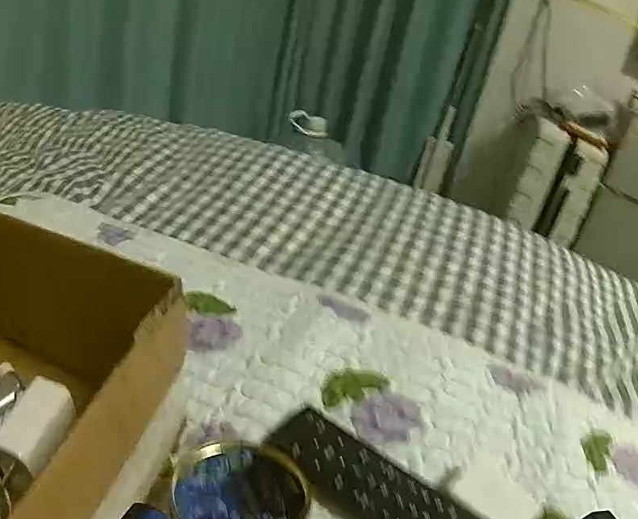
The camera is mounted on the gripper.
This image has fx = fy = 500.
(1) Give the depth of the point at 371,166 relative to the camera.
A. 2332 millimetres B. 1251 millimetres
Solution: A
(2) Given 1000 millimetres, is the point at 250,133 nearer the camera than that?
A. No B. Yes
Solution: A
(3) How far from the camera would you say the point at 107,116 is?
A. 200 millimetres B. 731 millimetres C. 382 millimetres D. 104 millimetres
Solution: B
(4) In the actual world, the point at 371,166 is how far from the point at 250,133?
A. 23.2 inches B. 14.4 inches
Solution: A
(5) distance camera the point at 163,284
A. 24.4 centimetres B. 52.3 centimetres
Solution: A
